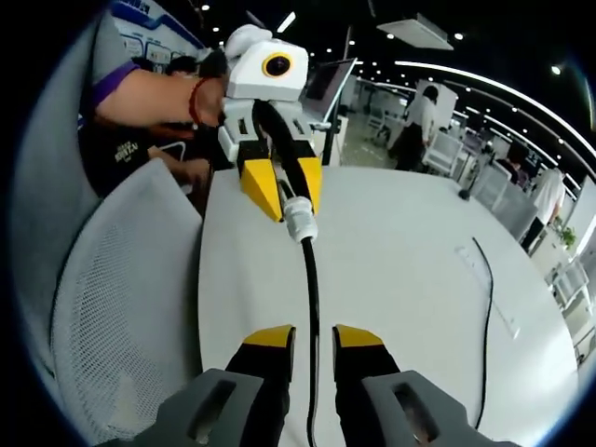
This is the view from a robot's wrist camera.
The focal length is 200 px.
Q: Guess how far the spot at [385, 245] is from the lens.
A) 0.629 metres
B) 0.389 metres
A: B
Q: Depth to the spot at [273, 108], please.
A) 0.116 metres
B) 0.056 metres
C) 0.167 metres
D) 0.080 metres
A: C
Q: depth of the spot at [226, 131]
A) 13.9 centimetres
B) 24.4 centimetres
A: A
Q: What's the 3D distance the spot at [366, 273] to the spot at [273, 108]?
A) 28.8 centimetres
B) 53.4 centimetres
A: A
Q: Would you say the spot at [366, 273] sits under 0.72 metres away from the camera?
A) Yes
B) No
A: A
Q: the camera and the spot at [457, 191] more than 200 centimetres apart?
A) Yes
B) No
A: B
